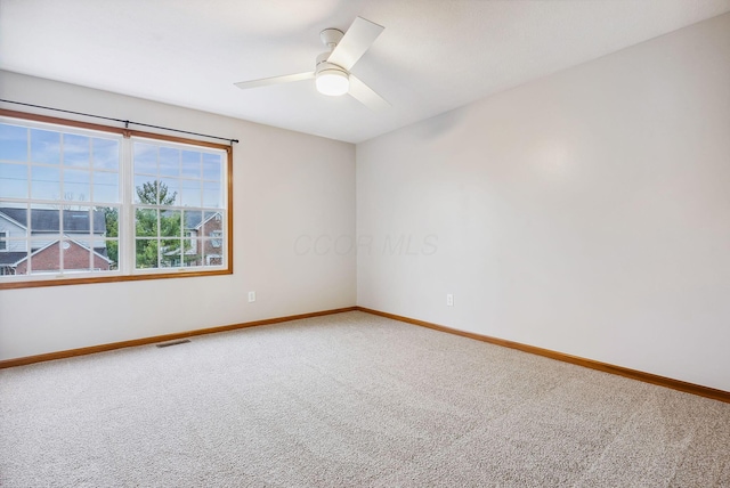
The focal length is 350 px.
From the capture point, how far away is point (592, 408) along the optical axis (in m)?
2.20

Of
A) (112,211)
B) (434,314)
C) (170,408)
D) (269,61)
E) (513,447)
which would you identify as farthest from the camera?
(434,314)

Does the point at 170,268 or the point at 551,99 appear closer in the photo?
the point at 551,99

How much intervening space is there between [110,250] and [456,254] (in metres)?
3.61

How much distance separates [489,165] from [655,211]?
1451 mm

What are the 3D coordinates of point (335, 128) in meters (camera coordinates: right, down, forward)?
(-0.38, -1.51, 4.53)

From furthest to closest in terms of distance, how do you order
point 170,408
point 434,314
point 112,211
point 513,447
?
point 434,314, point 112,211, point 170,408, point 513,447

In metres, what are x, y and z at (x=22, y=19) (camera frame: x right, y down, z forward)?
(-2.26, -1.48, 2.29)

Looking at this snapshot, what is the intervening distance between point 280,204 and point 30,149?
2376 millimetres

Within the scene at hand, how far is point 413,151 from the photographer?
4.41 meters

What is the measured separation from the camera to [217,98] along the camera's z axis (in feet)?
11.6

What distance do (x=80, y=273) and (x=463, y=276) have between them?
3.84 m

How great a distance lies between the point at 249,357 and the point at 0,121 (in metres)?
2.93

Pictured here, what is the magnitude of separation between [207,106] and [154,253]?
5.54 ft

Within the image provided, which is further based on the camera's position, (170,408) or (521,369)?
(521,369)

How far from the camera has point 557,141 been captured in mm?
3078

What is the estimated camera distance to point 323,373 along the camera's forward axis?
2807mm

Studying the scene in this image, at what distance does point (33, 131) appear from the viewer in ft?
10.2

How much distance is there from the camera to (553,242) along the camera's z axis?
312cm

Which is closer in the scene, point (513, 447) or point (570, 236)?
point (513, 447)

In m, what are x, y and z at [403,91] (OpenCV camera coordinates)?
(0.38, -1.50, 3.42)

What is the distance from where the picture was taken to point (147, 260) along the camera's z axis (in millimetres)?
3674

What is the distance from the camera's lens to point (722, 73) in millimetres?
2295
